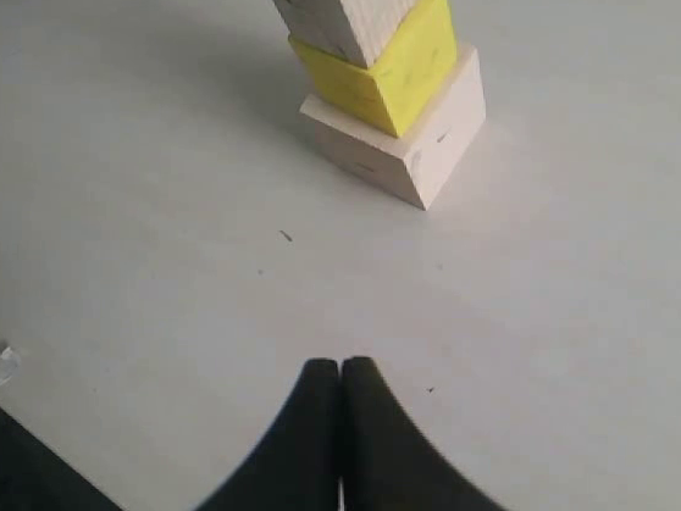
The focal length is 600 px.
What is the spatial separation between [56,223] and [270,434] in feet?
1.619

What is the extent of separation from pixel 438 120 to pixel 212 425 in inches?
10.02

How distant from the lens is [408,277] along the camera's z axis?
1.337 ft

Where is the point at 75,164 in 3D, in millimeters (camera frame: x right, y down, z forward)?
(-236, -82, 533)

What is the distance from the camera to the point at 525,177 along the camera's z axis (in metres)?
0.403

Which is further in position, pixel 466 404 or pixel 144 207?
pixel 144 207

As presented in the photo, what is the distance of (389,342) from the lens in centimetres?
39.9

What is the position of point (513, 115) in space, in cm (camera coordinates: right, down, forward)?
(12.0, -9.8, 41.9)

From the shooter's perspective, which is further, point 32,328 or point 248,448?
point 32,328

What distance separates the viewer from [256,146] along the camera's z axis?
1.570 ft

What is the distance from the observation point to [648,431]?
1.115ft

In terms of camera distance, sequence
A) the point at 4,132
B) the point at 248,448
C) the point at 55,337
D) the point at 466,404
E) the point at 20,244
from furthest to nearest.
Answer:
1. the point at 4,132
2. the point at 20,244
3. the point at 55,337
4. the point at 248,448
5. the point at 466,404

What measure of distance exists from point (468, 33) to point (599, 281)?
20.9 centimetres

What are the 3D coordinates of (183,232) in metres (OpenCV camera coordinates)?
(-0.124, -0.018, 0.475)

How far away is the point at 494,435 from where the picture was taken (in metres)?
0.363

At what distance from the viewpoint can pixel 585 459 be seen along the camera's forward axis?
346mm

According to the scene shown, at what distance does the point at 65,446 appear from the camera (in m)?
0.452

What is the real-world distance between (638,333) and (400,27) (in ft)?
0.725

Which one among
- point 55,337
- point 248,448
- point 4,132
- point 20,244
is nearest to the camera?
point 248,448

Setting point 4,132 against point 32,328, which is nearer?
point 32,328

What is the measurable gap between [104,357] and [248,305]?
4.89 inches

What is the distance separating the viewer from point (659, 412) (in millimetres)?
341

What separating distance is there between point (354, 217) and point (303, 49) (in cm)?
14.5
